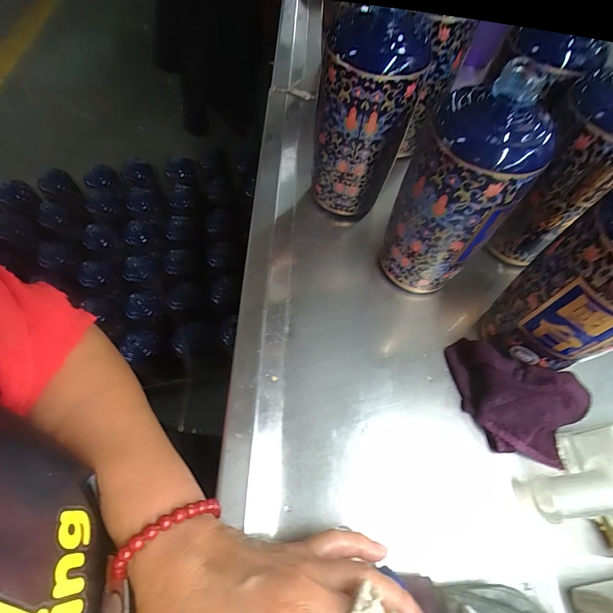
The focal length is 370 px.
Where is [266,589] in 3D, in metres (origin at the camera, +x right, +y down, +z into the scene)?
(-0.019, 0.135, 0.176)

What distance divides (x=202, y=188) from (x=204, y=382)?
0.521m

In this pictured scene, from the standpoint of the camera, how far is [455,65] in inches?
14.64

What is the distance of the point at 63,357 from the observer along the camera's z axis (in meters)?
0.267

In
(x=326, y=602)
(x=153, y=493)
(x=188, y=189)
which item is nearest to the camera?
(x=326, y=602)

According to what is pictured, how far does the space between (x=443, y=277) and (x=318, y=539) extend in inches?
9.11

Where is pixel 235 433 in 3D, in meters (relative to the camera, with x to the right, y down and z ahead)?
(-0.055, 0.098, 0.286)

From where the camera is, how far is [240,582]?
0.587 ft

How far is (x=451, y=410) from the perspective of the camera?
0.312m

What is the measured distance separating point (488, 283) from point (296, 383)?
0.729 feet

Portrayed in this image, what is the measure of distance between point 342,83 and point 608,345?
10.63 inches

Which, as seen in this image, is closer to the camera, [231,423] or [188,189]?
[231,423]

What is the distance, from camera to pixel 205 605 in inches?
6.68

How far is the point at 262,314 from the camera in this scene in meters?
0.332

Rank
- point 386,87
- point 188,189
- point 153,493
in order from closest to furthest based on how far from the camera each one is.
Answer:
point 153,493
point 386,87
point 188,189

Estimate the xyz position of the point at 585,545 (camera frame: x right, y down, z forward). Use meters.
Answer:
(0.208, 0.179, 0.277)

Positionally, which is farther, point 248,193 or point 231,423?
point 248,193

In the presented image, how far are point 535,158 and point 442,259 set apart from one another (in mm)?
94

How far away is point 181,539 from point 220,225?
83.2 cm

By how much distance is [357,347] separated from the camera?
33.2cm

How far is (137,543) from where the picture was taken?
0.193m

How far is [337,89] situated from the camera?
29.7 centimetres

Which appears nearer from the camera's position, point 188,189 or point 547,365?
point 547,365
